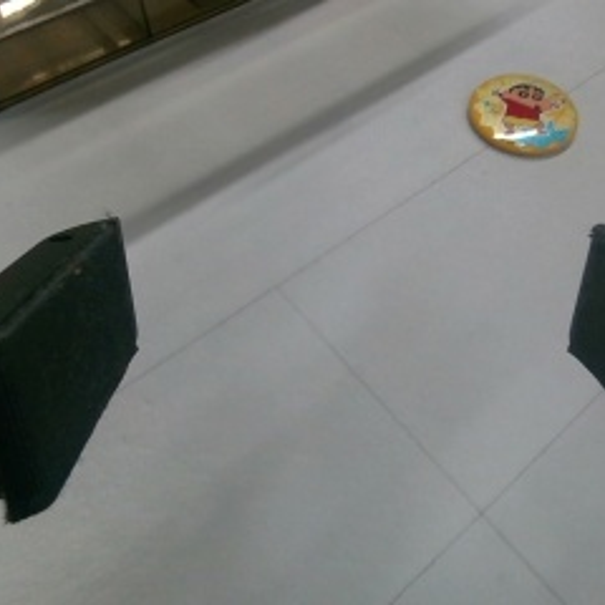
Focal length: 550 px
width of the round cartoon badge	4.3 centimeters.
the round cartoon badge depth (from camera)	22.1 centimeters.
